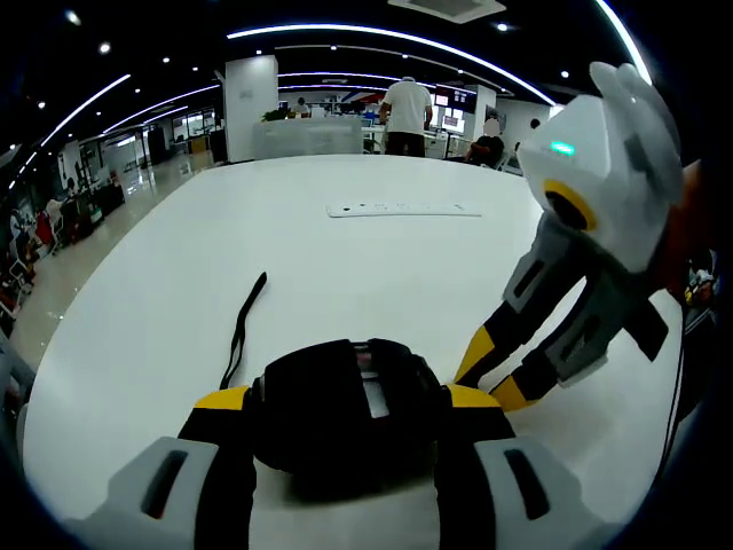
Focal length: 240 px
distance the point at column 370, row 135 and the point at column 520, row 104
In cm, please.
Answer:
About 458.6 centimeters.
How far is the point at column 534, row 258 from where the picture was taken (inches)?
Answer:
About 4.8 inches.
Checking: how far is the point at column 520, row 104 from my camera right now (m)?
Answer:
About 3.751 meters.
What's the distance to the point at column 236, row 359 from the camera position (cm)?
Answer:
About 16.1 centimeters.
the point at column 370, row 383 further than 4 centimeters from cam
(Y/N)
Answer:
Y.
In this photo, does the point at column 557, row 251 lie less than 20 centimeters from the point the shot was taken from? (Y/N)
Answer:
Y.
